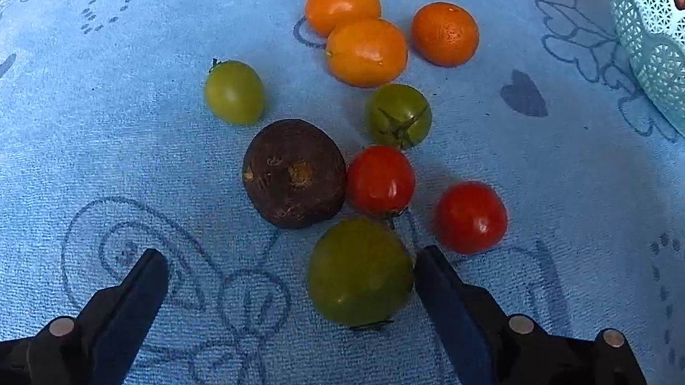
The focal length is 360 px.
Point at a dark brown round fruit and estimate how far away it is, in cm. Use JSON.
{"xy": [293, 167], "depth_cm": 13.2}
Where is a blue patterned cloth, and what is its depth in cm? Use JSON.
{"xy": [67, 146], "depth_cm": 16.9}
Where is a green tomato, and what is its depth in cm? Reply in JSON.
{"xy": [358, 268], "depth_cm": 10.2}
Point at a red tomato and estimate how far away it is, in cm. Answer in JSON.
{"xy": [472, 212], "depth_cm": 11.7}
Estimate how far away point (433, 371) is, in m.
0.104
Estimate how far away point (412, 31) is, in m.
0.189
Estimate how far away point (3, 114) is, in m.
0.189
